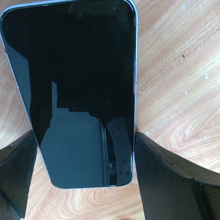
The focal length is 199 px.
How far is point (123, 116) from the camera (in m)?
0.131
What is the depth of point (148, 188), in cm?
11.3
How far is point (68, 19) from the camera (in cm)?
9.8
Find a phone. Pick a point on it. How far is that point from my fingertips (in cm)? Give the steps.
Where the fingertips would meet: pixel (86, 135), depth ≈ 14.9 cm
Phone: pixel (82, 91), depth ≈ 12.0 cm
Forward = object depth - fingertip depth = 12.0 - 14.9 = -2.9 cm
Right of the fingertips ≈ -0.2 cm
Down from the fingertips ≈ -3.0 cm
Total distance = √(forward² + right² + down²) = √((-2.9)² + (-0.2)² + (-3.0)²) = 4.2 cm
